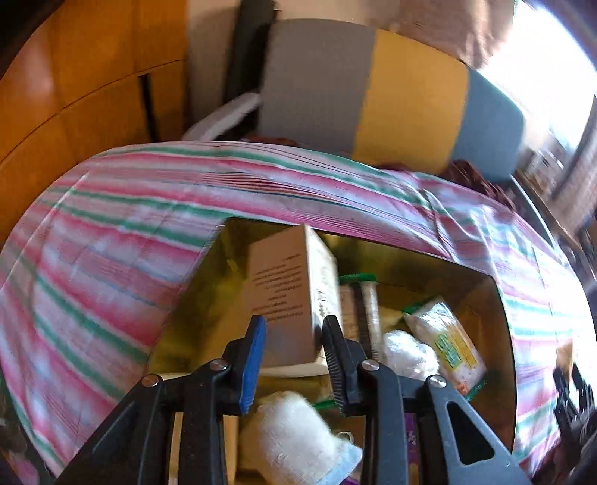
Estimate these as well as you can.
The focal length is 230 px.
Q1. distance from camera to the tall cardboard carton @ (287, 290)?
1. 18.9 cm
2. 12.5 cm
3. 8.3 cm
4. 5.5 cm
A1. 2

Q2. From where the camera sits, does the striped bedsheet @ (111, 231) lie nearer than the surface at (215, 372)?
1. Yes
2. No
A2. 2

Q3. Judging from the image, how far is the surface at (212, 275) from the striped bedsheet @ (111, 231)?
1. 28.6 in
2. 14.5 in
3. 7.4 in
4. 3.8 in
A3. 3

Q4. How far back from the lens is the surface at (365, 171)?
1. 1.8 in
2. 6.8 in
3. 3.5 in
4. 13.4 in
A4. 4

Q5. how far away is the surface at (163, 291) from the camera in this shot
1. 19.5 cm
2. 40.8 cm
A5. 1

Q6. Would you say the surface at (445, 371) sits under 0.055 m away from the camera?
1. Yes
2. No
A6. 2

